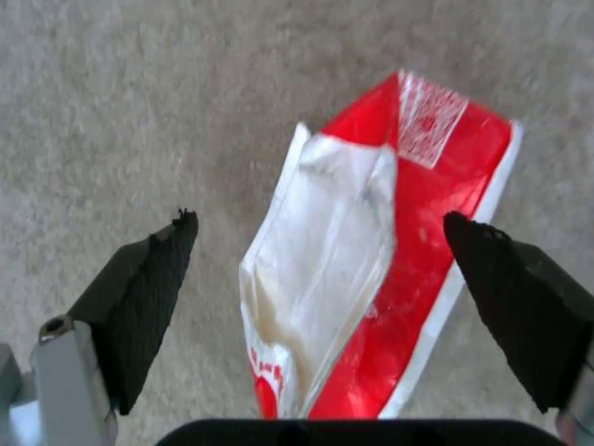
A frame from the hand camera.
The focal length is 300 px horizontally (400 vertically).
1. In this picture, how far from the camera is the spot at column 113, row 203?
19.0 centimetres, roughly.
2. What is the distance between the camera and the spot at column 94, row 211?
The depth is 19.3 centimetres.
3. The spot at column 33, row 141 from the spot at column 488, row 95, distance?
approx 26.8 centimetres
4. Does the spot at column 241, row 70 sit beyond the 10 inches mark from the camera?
no
